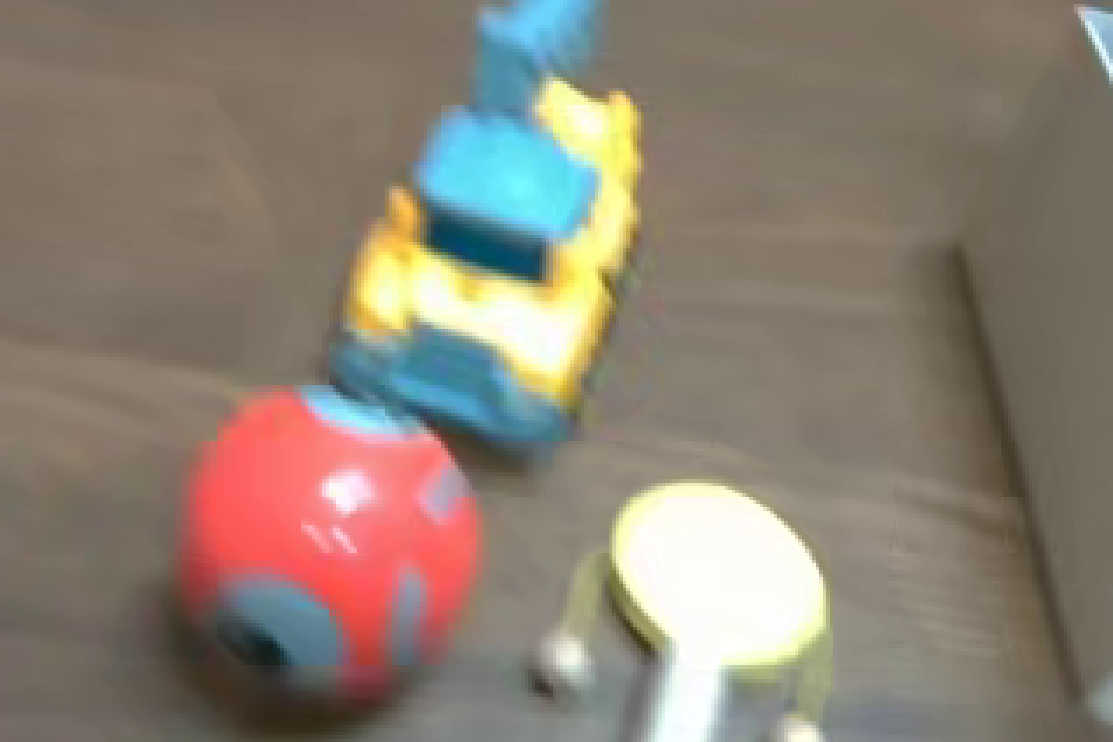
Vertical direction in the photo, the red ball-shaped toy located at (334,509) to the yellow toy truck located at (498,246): up.
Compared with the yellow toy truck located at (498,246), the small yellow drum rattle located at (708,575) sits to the right in the photo.
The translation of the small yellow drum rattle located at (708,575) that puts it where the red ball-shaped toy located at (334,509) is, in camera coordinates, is 68 mm to the left, 22 mm up and 68 mm back.
